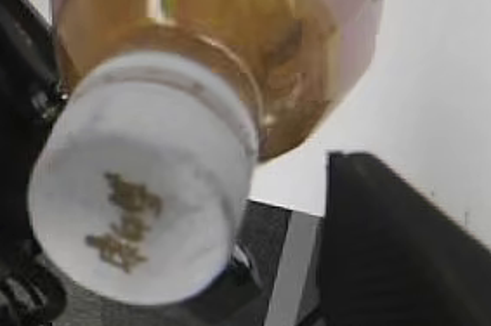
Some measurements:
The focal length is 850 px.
Prompt: gripper aperture needed for the cap at 141,177?
Response: Looks like 0.030 m.

Prompt: Looking at this photo, what's the depth of the cap at 141,177?
Response: The camera is 0.119 m from the cap at 141,177.

